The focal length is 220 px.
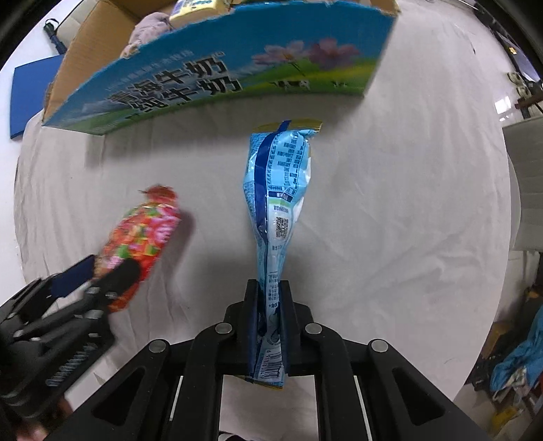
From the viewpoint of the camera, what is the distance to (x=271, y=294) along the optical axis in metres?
0.09

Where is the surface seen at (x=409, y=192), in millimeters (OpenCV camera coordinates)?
(104, -22, 139)

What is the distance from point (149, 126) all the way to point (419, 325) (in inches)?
12.38

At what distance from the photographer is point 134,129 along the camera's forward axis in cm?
18.7

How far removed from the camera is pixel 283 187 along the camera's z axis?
9.1 centimetres

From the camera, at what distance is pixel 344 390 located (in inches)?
1.70

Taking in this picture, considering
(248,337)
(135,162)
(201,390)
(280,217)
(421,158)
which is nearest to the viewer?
(201,390)

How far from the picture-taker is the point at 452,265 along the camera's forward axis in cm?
12.9

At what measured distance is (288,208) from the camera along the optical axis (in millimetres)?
93

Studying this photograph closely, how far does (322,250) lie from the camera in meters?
0.15

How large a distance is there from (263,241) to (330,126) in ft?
0.36

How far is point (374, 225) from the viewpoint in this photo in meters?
0.14

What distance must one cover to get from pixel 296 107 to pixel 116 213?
21.0cm

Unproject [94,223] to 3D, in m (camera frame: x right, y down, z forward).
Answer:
(-0.218, 0.002, 0.199)

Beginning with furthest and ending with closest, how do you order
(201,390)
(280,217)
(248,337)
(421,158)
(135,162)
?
1. (135,162)
2. (421,158)
3. (280,217)
4. (248,337)
5. (201,390)

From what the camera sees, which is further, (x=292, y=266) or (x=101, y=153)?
(x=101, y=153)

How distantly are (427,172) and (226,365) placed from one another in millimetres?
180

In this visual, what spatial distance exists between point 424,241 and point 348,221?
65 mm

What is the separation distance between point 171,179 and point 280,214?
0.13 meters

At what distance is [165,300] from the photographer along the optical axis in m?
0.18

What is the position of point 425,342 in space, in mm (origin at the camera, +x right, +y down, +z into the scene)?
(136, 105, 131)

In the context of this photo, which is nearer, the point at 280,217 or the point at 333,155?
the point at 280,217

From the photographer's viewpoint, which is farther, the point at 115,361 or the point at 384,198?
the point at 115,361
